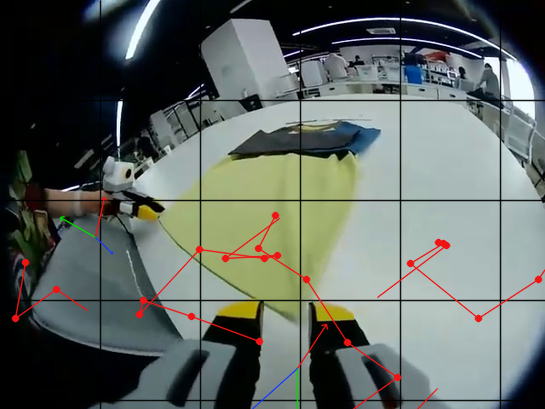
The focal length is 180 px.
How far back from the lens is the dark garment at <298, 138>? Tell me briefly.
It's roughly 38.6 cm from the lens.
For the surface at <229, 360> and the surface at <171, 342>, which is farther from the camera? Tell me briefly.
I'd go with the surface at <171, 342>.
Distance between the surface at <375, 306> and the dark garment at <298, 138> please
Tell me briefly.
Around 37.3 cm.
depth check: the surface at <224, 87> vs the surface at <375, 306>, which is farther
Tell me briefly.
The surface at <224, 87> is the farther one.
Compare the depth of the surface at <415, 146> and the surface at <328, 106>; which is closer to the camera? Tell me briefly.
The surface at <415, 146>, by the look of it.
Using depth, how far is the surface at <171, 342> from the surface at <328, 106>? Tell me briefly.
roughly 85.2 cm
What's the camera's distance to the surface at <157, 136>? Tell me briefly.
I'd say 444.0 cm.
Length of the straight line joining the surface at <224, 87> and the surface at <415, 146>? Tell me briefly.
I get 350.9 cm.
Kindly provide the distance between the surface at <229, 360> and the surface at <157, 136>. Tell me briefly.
I get 661.2 cm.
